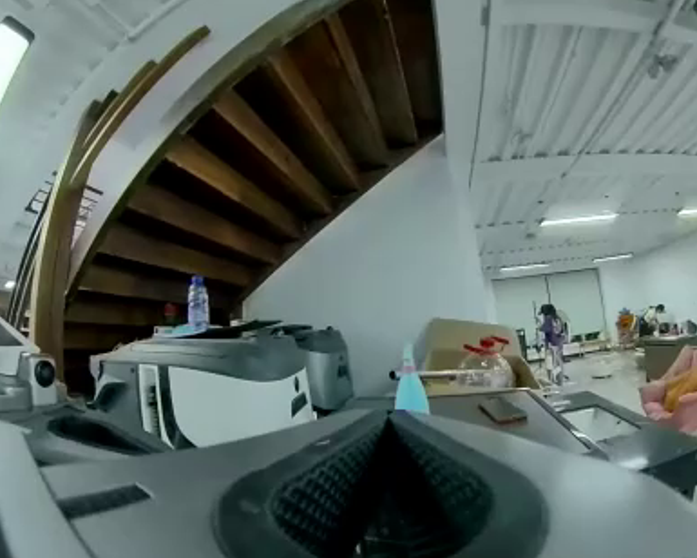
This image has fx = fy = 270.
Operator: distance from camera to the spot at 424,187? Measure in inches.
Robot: 78.5
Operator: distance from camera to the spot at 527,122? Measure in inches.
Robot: 72.2
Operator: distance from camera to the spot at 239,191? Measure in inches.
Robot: 58.0
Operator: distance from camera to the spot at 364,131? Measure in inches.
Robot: 63.0
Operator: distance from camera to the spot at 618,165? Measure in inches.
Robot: 81.1
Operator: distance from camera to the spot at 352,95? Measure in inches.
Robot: 51.1
